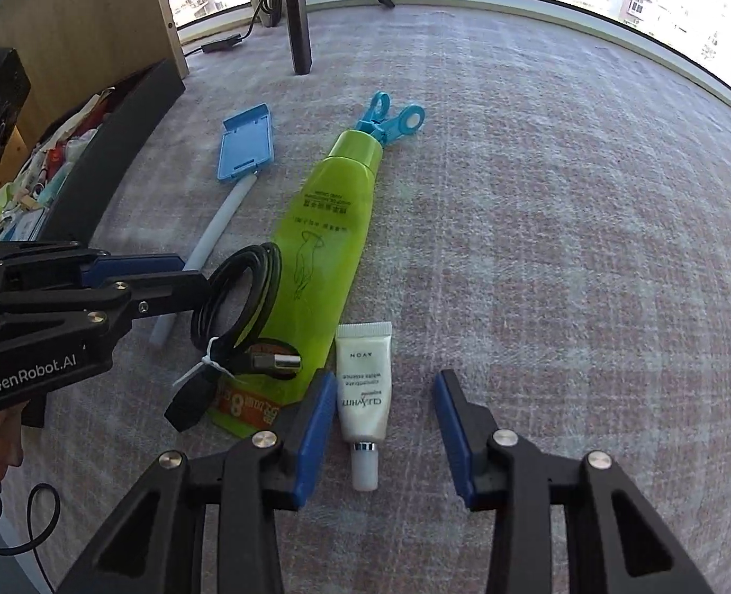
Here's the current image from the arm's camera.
Operator: How far off is the spot at (494, 290) from whoever took this picture?
Robot: 5.4 inches
Operator: What's the z-distance of the spot at (208, 141) from the camera?
Robot: 8.1 inches
Operator: In this image, is the spot at (413, 552) over 6 inches away from the camera?
Robot: no
Operator: Tell me the distance from the camera to the spot at (289, 232).
Robot: 5.7 inches
